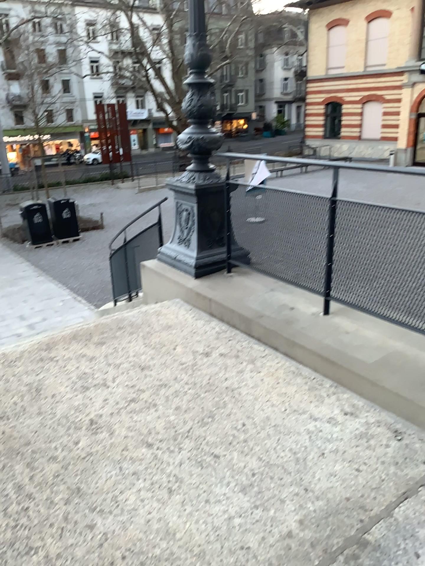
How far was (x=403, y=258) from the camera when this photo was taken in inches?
103

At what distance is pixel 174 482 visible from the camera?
2.01 meters

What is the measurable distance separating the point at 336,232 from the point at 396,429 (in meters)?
1.25

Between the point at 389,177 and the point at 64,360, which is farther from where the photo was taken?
the point at 64,360

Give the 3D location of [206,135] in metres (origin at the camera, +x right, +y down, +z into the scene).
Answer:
(-0.05, -1.17, 3.88)

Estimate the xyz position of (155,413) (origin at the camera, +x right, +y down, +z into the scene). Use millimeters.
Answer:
(-298, 720, 2473)

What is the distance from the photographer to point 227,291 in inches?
143

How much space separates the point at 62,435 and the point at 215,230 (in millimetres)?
2280

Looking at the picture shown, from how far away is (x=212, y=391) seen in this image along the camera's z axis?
2643 mm

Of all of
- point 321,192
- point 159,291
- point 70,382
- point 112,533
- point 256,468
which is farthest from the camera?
point 159,291

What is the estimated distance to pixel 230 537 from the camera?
174 centimetres

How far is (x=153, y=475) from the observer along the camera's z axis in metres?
2.05

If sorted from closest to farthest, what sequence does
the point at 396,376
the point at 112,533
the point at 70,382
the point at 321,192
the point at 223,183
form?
the point at 112,533
the point at 396,376
the point at 70,382
the point at 321,192
the point at 223,183

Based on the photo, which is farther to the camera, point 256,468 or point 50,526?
point 256,468

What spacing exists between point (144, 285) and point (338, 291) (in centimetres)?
203

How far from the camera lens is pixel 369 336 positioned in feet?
9.37

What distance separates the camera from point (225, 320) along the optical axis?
3477 millimetres

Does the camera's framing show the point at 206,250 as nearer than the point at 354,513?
No

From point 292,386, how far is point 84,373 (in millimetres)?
1259

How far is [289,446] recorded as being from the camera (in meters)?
2.19

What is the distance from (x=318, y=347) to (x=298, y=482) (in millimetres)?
973

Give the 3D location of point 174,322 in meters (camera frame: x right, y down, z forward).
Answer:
(-0.27, 0.34, 3.52)

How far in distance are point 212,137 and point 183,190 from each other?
0.51 metres
